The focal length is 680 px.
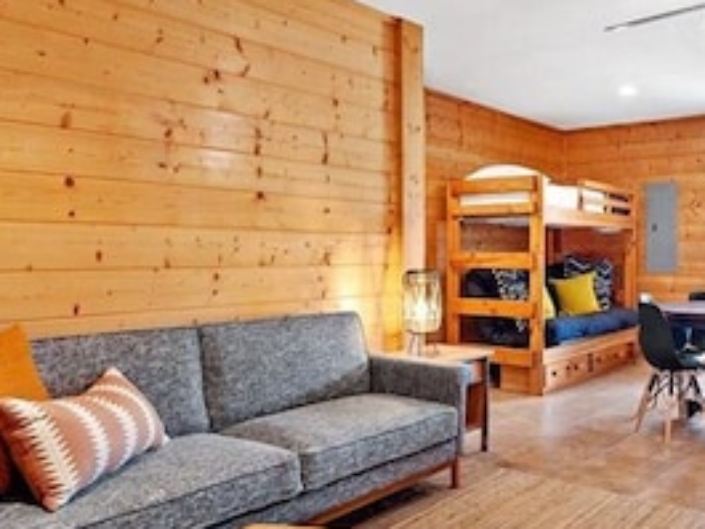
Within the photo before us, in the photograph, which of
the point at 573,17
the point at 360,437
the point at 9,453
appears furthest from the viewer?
the point at 573,17

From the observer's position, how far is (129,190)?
3.18 metres

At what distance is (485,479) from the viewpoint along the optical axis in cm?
328

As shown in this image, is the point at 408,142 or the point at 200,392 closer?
the point at 200,392

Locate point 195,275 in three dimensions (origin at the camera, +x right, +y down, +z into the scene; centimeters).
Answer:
(-66, 6, 337)

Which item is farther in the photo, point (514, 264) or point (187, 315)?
point (514, 264)

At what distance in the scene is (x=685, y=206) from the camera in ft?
20.6

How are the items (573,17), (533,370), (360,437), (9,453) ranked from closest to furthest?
1. (9,453)
2. (360,437)
3. (573,17)
4. (533,370)

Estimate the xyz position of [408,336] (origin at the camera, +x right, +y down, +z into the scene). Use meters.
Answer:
(0.38, 0.45, 4.23)

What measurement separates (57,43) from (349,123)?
4.75ft

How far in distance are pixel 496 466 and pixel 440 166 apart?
10.6ft

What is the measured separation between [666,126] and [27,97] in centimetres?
564

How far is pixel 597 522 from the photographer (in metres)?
2.64

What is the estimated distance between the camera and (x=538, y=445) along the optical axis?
378 centimetres

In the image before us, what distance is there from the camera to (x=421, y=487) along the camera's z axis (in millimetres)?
3252

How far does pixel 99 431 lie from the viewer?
231 centimetres

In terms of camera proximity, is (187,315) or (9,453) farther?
(187,315)

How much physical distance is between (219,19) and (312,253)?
1.19 m

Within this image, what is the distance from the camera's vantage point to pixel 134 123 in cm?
320

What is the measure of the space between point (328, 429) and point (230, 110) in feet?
5.30

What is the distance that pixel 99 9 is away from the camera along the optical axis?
3126 millimetres

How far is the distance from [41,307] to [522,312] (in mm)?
3403

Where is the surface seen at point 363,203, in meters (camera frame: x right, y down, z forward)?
(0.10, -0.34, 4.05)
